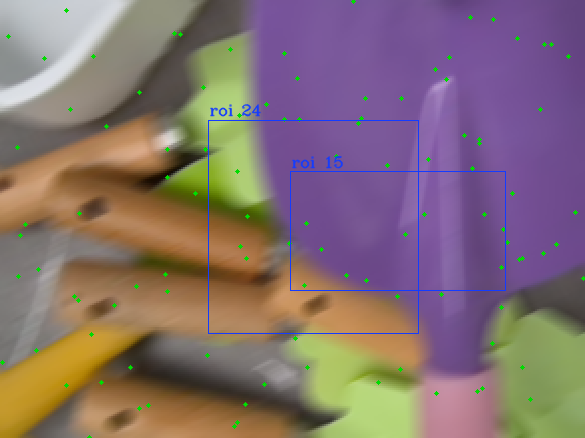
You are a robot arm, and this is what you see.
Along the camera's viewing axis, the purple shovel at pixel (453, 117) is 9.9 cm out.
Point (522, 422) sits 23.0 cm from the camera.
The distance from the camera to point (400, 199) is 10.6 cm.
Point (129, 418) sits 22.2 cm from the camera.
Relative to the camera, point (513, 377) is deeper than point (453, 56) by 13.2 cm.
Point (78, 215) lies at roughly 22.3 cm from the camera.
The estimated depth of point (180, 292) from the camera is 22.2 cm.
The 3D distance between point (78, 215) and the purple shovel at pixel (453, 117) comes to 16.1 cm.
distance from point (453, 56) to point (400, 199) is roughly 2.5 cm
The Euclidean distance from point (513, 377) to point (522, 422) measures 2.0 cm.
